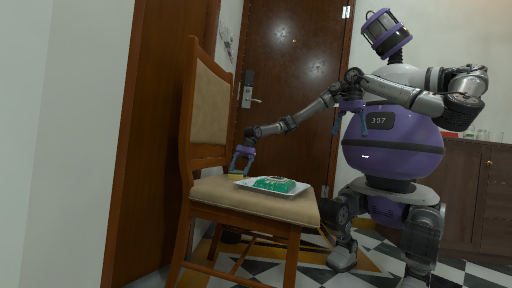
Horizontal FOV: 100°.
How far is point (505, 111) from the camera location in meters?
1.837

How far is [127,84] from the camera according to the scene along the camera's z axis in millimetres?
468

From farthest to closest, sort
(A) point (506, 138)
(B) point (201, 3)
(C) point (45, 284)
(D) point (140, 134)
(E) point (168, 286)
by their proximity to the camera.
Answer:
(A) point (506, 138)
(B) point (201, 3)
(D) point (140, 134)
(E) point (168, 286)
(C) point (45, 284)

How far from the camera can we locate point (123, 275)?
0.816 meters

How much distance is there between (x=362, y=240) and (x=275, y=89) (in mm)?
1347

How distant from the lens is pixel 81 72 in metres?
0.331

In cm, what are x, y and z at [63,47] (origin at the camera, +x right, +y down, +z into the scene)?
(-26.3, -13.2, 29.7)

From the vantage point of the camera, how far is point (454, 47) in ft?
6.062

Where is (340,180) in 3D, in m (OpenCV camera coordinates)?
(0.720, 0.311, 1.858)

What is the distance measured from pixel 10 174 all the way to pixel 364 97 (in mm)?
1171

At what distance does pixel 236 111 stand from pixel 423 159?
52.75 inches

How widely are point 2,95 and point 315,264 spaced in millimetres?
1304

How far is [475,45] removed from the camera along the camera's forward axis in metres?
1.845

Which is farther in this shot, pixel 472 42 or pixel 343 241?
pixel 472 42

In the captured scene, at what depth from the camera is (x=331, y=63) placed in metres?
1.864

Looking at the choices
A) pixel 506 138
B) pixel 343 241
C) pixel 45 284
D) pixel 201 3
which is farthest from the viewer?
pixel 506 138

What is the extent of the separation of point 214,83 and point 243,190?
0.472 meters

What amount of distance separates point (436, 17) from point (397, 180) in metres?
1.722

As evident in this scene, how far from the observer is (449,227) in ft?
4.708

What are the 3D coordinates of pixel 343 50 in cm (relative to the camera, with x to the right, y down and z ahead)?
(74.2, -79.3, 184.8)

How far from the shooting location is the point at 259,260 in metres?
1.139

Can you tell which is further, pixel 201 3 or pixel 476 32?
pixel 476 32

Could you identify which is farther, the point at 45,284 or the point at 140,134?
the point at 140,134
